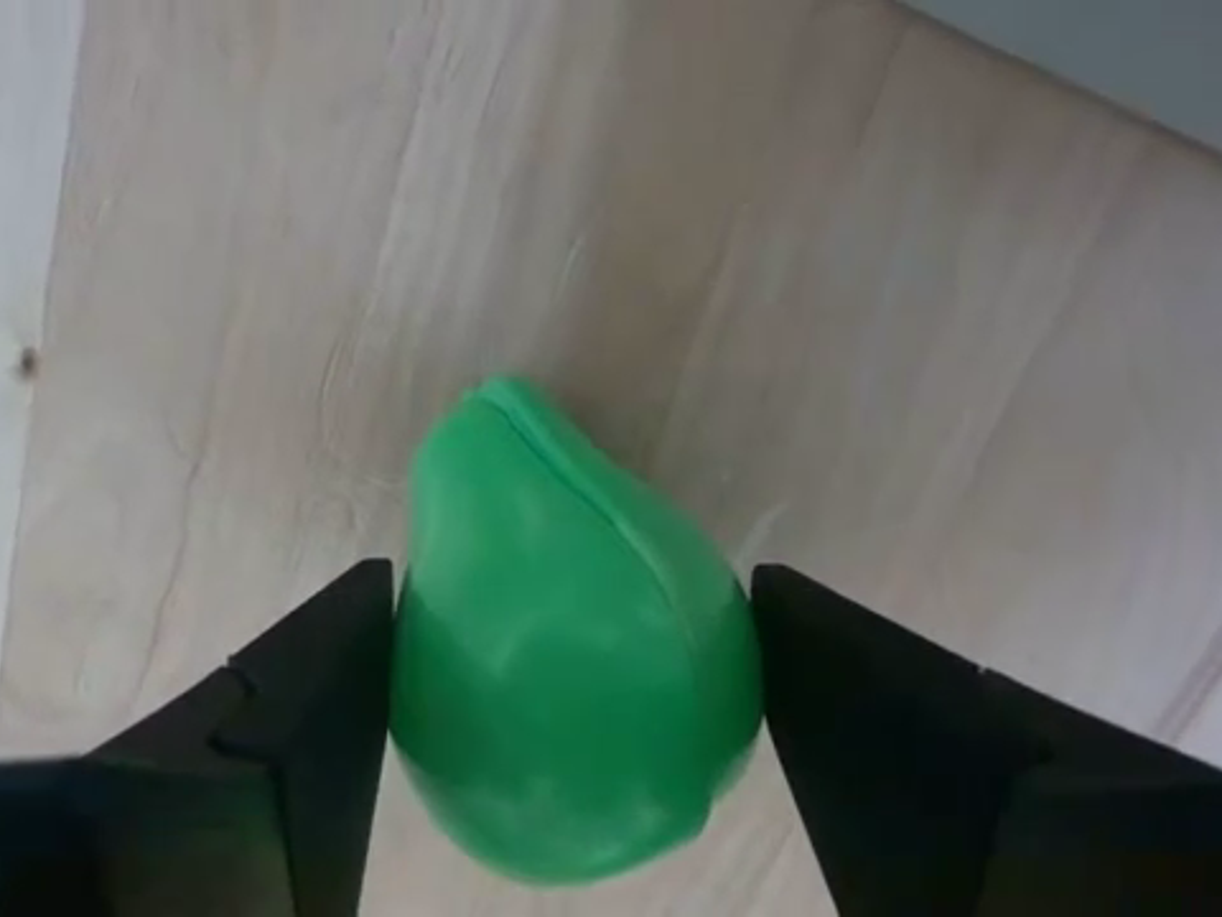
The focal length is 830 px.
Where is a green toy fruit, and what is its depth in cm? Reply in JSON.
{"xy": [574, 696], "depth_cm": 8.8}
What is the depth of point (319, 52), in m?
0.110
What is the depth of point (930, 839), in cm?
7.0
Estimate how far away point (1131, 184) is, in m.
0.107
